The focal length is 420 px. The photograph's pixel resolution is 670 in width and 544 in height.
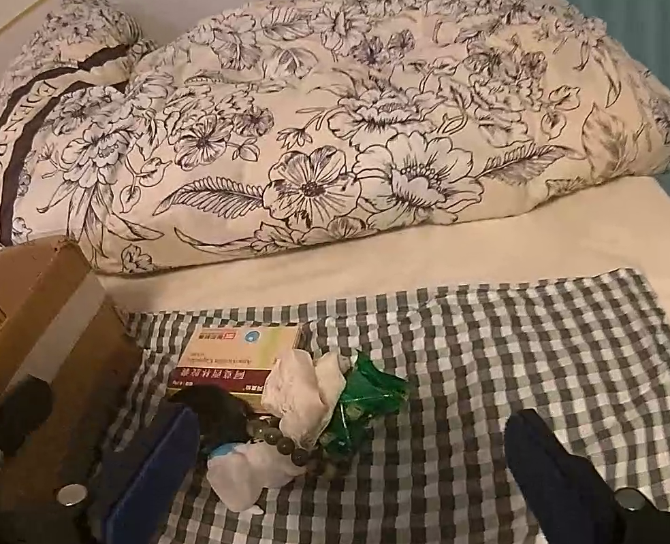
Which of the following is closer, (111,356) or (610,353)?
(610,353)

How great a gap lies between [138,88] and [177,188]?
0.201 meters

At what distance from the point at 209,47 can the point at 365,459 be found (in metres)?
0.584

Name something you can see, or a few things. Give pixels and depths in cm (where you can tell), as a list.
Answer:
- checked cloth [489, 517]: 21.4 cm
- bead bracelet [302, 446]

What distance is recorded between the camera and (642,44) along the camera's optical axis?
0.831 meters

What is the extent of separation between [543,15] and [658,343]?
491 millimetres

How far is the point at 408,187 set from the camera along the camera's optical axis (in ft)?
1.415

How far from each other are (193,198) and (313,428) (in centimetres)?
30.3

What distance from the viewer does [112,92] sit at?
1.847 feet

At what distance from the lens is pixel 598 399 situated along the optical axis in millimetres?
248

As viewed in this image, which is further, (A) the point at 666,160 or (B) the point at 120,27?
(B) the point at 120,27

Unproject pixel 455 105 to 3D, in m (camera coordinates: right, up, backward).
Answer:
(0.133, 0.189, -0.433)

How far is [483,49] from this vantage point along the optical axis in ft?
1.492

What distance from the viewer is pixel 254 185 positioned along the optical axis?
1.459ft

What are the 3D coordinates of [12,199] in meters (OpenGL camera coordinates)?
(-0.469, 0.112, -0.473)

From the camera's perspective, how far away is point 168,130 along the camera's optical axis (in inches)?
18.55

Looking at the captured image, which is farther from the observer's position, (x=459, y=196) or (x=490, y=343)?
(x=459, y=196)

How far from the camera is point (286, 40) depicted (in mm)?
575
